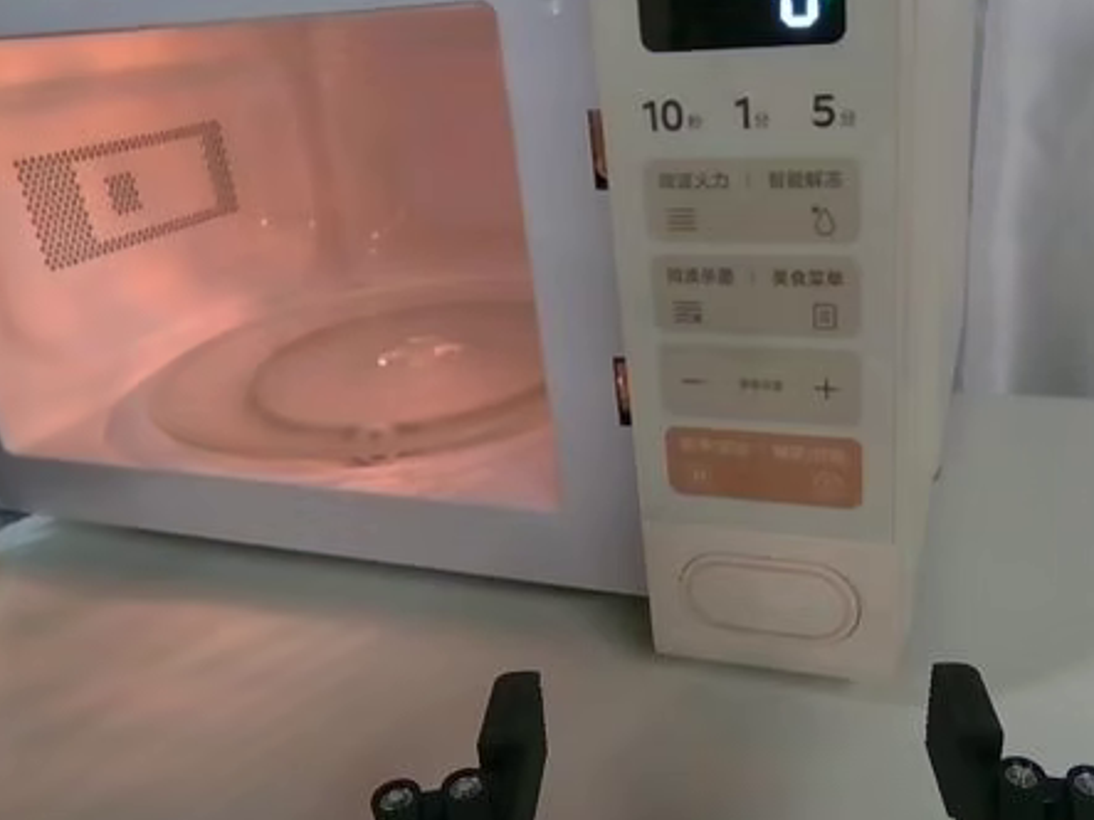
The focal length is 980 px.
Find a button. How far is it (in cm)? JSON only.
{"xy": [766, 596], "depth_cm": 30.6}
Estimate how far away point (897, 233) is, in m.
0.252
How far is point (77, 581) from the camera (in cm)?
41.4
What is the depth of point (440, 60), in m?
0.598
